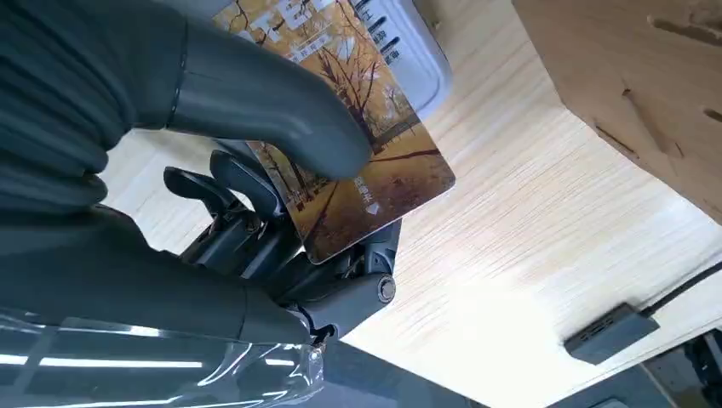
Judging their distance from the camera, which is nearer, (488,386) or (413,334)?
(413,334)

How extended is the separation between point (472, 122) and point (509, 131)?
0.072ft

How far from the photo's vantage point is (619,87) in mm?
116

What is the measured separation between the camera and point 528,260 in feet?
0.833

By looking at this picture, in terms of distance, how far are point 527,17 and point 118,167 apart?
0.187 metres

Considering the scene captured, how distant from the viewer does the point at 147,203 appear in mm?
182

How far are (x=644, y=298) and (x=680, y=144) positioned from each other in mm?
286

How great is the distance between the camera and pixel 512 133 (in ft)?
0.607

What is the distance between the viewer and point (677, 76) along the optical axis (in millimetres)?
88

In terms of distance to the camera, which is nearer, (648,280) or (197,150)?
(197,150)

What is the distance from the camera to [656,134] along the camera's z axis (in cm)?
11.5

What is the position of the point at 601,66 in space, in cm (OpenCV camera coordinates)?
(7.7, -4.5, 11.7)

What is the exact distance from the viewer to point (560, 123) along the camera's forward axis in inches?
7.34

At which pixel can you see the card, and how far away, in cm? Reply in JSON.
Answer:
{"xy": [398, 177], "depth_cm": 11.3}

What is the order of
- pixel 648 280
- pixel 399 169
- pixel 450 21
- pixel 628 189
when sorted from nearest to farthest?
1. pixel 399 169
2. pixel 450 21
3. pixel 628 189
4. pixel 648 280

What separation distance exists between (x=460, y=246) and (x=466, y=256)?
1.2 centimetres

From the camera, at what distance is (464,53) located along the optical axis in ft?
0.515

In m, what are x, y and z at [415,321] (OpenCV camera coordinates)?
(0.041, 0.086, 0.276)
